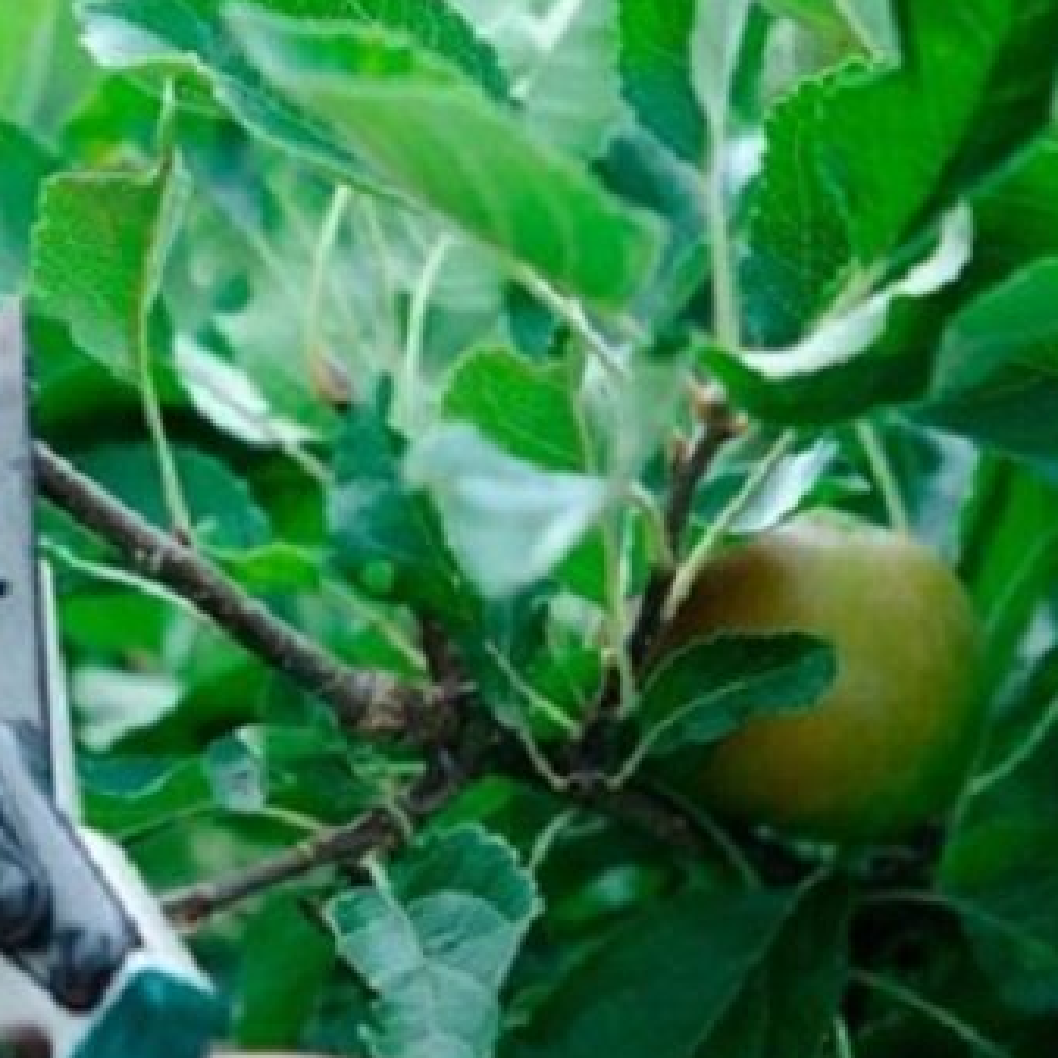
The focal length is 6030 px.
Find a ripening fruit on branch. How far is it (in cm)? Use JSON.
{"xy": [871, 683], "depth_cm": 86.7}
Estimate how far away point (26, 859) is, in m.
0.793
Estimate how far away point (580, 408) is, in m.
0.819
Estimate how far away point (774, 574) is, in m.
0.864
